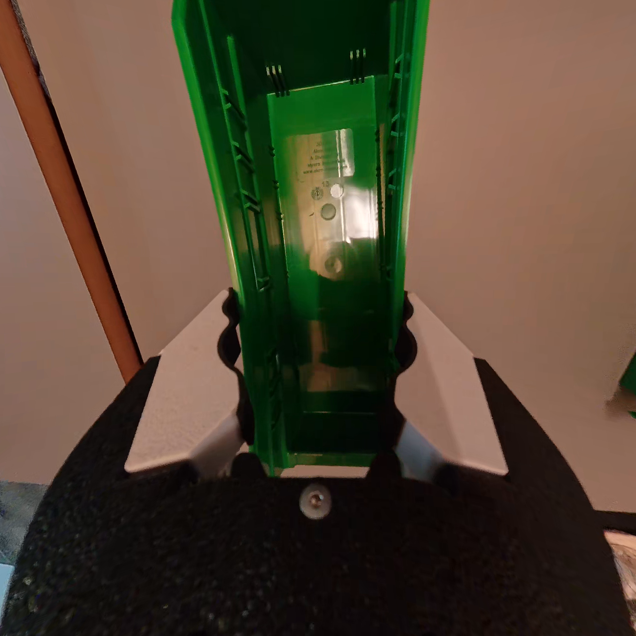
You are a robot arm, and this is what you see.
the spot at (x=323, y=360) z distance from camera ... 23 cm.
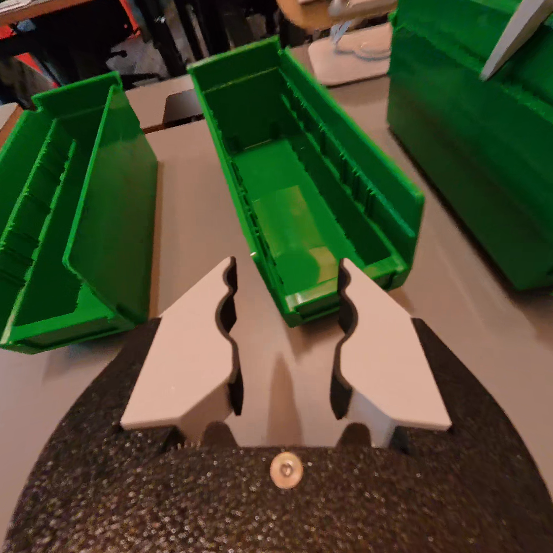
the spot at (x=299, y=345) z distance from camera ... 22 cm.
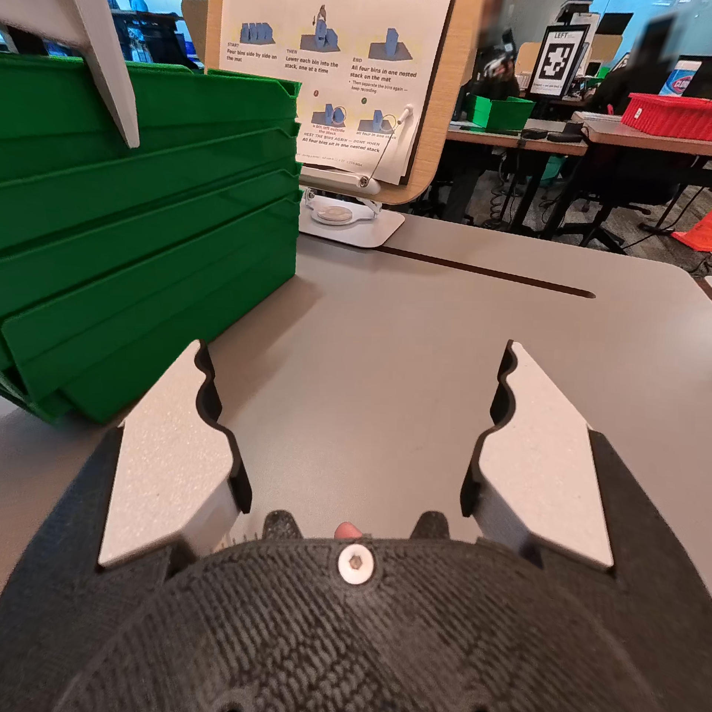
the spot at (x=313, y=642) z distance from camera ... 4 cm.
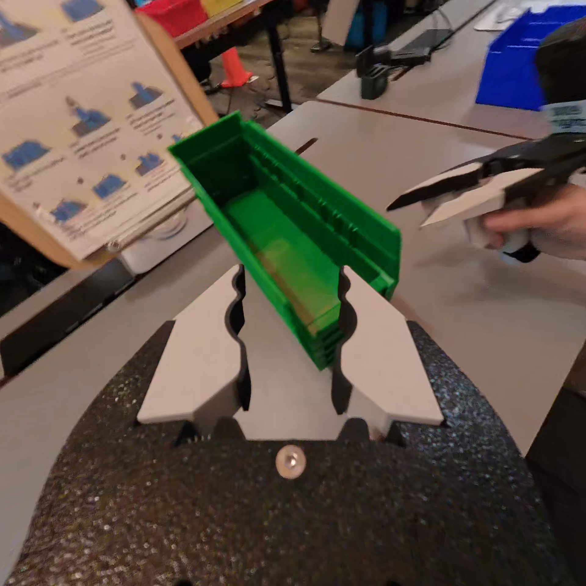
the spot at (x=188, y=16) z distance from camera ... 131 cm.
